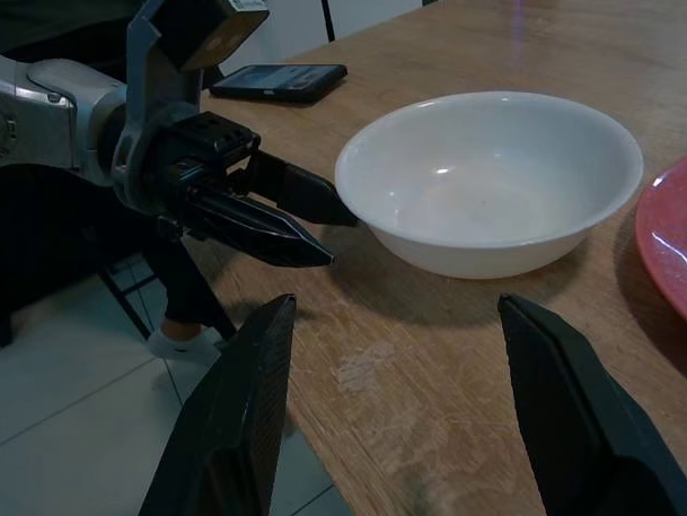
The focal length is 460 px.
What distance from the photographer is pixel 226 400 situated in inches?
2.86

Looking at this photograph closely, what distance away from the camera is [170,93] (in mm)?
221

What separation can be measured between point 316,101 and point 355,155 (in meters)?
0.226

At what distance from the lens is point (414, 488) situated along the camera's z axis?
0.158 meters

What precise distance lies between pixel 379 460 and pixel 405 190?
0.161 meters

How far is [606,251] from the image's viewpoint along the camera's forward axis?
221 millimetres

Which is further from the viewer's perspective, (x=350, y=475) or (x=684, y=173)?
(x=684, y=173)

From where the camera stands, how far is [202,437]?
0.067m

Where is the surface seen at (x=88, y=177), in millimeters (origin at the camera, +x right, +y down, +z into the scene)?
(-141, -44, 250)

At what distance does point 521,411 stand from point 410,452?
3.40 inches

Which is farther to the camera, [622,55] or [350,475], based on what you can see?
[622,55]

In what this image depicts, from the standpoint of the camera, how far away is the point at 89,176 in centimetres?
24.8

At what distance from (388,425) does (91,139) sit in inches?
8.02

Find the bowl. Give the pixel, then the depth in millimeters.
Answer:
(494,175), 279 millimeters

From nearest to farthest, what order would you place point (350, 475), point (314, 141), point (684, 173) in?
point (350, 475), point (684, 173), point (314, 141)

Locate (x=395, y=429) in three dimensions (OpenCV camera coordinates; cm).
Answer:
(2.0, 6.6, 17.5)

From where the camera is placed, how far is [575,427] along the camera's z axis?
71mm

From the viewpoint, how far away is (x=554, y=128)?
0.830 ft
